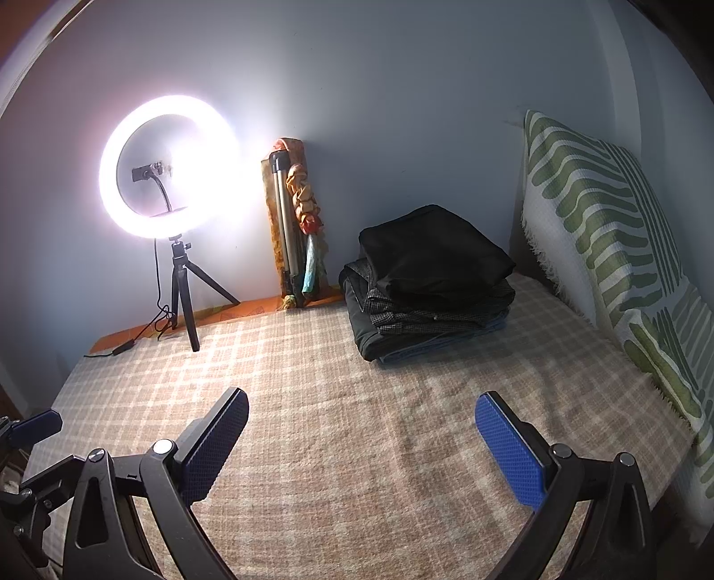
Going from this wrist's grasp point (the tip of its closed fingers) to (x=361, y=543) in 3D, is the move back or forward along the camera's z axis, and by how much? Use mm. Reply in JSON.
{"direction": "forward", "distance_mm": 53}

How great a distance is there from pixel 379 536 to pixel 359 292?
1.140 feet

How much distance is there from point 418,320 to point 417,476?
0.197 m

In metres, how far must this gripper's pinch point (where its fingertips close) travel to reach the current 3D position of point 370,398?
0.219

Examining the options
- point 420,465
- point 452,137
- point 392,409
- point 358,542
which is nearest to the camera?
point 358,542

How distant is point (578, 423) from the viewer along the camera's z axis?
24.3 centimetres

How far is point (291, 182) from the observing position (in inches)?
16.55

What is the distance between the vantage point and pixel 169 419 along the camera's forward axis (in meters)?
0.306

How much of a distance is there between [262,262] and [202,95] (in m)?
0.386

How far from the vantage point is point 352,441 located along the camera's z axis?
0.930 ft

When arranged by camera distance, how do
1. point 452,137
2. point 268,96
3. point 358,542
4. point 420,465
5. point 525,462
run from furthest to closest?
point 452,137
point 268,96
point 420,465
point 358,542
point 525,462

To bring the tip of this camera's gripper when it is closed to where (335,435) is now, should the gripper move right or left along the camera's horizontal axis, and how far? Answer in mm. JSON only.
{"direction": "left", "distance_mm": 28}

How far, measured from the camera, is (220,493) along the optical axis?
22.3 cm

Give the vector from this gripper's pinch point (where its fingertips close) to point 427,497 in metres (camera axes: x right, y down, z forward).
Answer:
(0.064, 0.145, 0.087)

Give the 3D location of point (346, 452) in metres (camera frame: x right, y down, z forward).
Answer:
(-0.014, 0.155, 0.271)

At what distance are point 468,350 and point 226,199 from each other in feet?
1.684

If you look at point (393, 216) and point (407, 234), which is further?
point (393, 216)

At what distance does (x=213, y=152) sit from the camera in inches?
16.23

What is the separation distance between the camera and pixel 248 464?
25.8cm

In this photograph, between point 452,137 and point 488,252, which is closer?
point 488,252

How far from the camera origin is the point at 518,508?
18.3 centimetres

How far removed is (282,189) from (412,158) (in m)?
0.268

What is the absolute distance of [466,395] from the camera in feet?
1.053

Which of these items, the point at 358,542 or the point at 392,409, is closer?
the point at 358,542

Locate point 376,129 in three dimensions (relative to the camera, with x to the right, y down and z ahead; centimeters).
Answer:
(3.4, -34.8, 45.6)

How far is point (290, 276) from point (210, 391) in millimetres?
251

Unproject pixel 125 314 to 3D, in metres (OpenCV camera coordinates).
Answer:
(-0.620, 0.015, 0.541)
